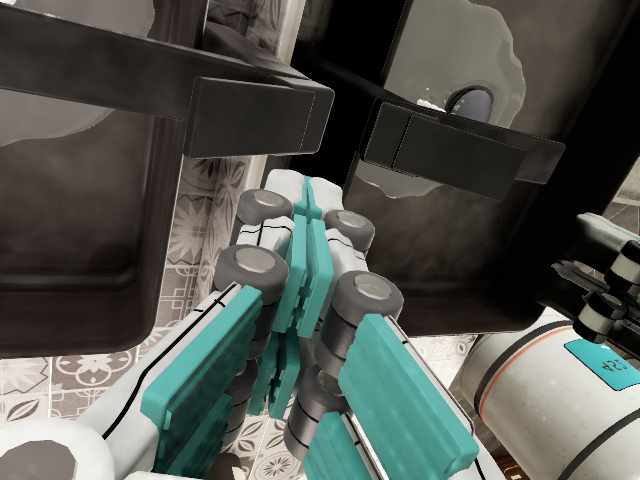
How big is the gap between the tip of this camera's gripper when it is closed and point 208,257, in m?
0.406

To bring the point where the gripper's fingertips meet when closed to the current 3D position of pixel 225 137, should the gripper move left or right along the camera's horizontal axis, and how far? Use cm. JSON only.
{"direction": "left", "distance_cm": 3.4}

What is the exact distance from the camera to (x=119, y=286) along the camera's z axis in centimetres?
50.1

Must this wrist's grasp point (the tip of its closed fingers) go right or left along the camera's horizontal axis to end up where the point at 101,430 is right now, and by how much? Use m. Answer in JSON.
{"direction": "left", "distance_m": 0.017}

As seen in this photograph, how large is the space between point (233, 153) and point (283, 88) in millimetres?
42

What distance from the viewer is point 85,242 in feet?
1.552

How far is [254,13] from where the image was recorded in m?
0.436

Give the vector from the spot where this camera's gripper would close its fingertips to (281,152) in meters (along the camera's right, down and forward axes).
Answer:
(-0.011, -0.055, 0.102)

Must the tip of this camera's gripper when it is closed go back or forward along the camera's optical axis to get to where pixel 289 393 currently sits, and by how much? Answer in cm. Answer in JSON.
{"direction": "back", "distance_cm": 3.3}

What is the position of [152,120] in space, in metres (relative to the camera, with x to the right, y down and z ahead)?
(-0.160, -0.114, 0.435)

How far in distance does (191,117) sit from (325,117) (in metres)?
0.094

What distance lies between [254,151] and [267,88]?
1.26 inches

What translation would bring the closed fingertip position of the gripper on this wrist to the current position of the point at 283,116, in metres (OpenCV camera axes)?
(-0.009, -0.071, 0.089)

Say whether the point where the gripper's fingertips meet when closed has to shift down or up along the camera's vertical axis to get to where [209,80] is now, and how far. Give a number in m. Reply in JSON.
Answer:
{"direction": "up", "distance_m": 0.074}

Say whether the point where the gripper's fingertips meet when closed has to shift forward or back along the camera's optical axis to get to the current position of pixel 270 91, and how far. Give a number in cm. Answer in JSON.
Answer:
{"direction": "forward", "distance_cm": 7.3}

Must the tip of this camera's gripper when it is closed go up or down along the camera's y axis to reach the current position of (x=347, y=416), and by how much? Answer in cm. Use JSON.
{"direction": "down", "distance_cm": 3.4}

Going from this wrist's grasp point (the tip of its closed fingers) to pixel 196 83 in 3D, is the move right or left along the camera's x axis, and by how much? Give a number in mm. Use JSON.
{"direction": "left", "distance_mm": 42}

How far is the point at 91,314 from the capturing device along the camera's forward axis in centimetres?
45.4

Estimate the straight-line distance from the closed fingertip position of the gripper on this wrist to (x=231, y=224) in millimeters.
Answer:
324

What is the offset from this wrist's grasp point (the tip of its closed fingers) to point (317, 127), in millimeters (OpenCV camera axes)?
(9, -72, 118)
